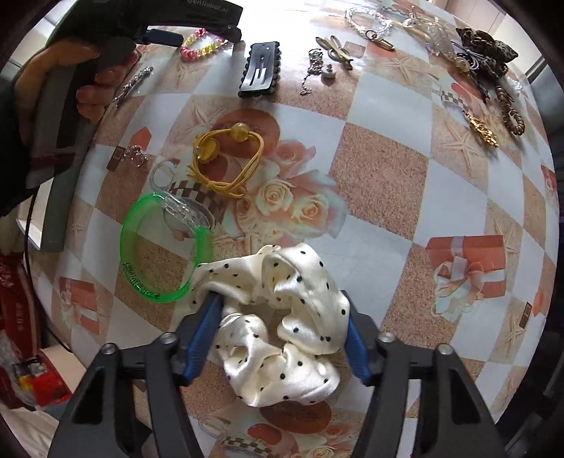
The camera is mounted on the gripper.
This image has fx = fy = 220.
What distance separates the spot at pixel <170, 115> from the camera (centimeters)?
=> 15.0
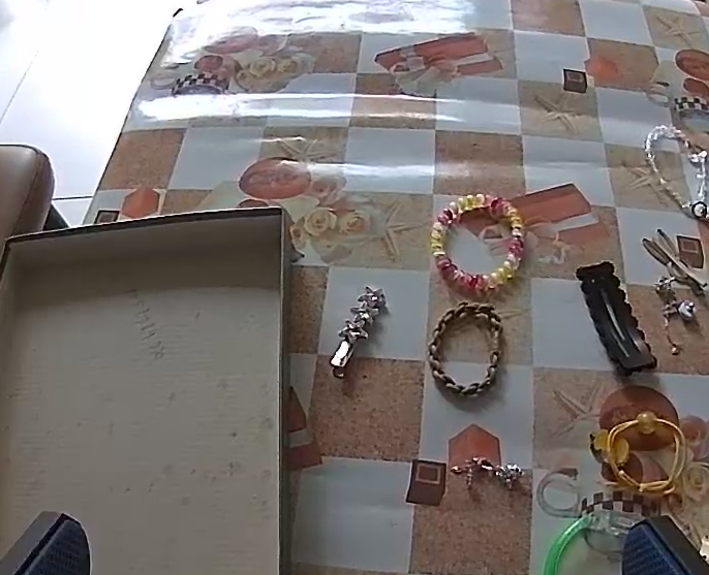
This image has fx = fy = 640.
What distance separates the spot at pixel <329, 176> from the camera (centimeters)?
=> 46.4
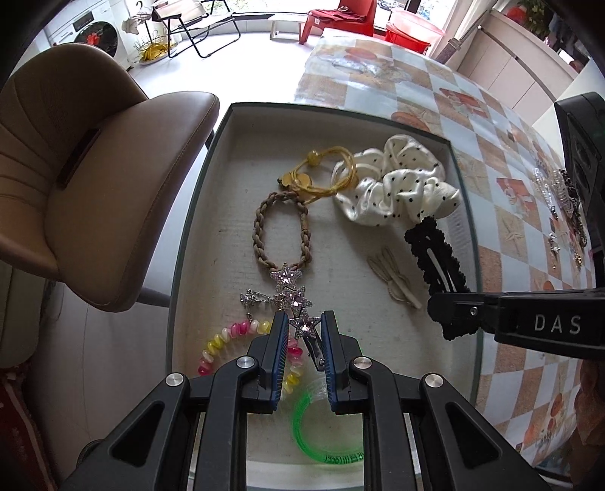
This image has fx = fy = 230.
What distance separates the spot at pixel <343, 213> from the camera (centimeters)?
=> 17.6
